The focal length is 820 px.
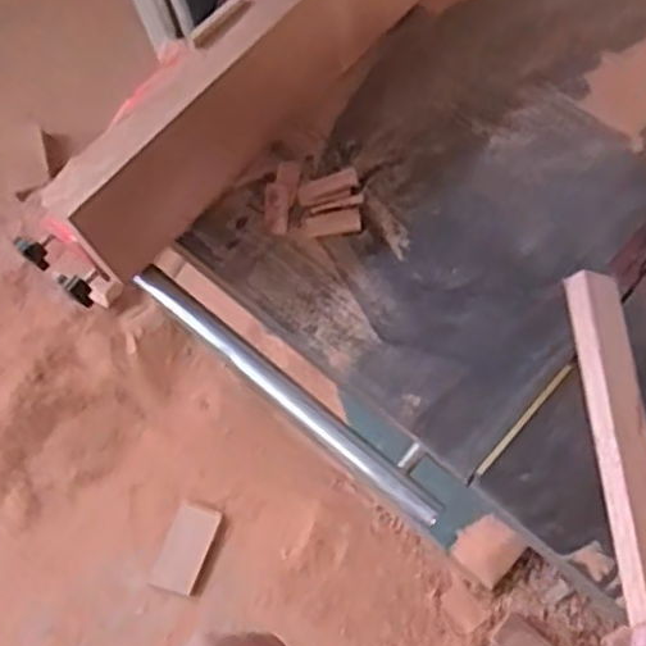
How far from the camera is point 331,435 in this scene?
2.072ft

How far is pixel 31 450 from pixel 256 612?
0.493 m

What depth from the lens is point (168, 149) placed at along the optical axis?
61.5 cm

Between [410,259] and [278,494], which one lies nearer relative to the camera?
[410,259]

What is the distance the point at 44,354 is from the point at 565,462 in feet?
3.866

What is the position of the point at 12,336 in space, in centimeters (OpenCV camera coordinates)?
(-58.3, 2.7, 160.0)

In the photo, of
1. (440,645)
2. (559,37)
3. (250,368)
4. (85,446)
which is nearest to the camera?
(250,368)

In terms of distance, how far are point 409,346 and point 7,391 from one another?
1.055 meters

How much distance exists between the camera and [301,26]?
647 millimetres

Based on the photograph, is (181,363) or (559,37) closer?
(559,37)

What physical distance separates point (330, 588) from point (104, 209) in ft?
3.132

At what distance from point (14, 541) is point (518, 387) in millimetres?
1135

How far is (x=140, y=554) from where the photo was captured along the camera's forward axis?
143.8 cm

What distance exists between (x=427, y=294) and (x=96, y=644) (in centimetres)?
103.0

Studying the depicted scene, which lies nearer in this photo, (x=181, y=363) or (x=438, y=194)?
(x=438, y=194)

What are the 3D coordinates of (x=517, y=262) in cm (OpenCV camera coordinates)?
(15.9, -5.0, 66.4)

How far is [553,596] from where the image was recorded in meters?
1.300

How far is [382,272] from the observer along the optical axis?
667 mm

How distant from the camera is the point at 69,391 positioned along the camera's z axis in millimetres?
1512

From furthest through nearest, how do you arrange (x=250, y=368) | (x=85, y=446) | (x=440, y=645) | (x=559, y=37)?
(x=85, y=446) → (x=440, y=645) → (x=559, y=37) → (x=250, y=368)

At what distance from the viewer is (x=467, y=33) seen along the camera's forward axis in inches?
29.52

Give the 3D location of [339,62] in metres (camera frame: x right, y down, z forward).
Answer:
(0.015, -0.227, 0.726)

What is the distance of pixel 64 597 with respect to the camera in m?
1.420
